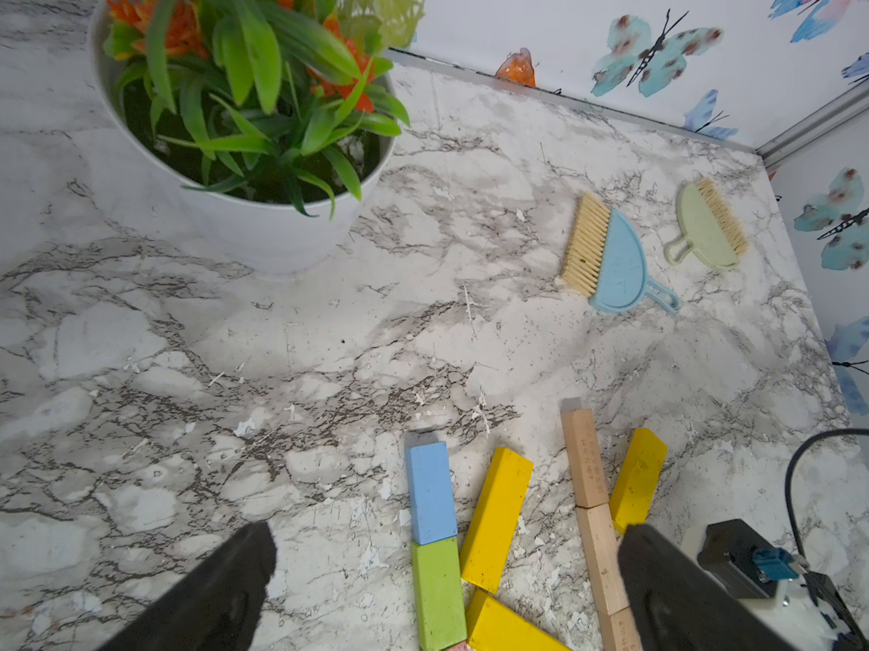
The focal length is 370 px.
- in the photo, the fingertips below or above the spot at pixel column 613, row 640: above
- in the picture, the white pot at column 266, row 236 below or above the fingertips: above
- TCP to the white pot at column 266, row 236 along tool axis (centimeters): 12.3
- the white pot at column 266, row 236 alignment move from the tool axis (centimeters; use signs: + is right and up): (-8.9, 4.5)
